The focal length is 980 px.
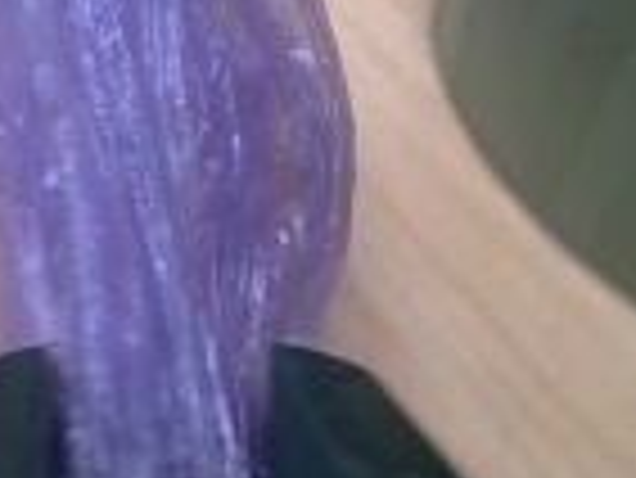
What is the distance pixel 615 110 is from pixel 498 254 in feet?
0.089

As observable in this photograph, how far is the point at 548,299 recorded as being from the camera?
15.9 cm

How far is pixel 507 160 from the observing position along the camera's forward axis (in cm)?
17.2

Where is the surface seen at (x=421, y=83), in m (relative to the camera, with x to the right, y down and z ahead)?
(0.017, -0.027, 0.189)

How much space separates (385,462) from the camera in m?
0.076

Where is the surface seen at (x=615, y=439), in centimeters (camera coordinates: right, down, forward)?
(3.9, 2.8, 14.4)

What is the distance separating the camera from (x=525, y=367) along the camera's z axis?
15.0cm

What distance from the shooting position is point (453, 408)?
0.142m

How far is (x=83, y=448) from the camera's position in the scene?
8.3 centimetres

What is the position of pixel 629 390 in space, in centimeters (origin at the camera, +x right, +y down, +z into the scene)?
(4.2, 2.2, 15.0)

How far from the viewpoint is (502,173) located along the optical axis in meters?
0.174

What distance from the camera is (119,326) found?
0.289 feet

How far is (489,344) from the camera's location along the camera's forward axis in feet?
0.495
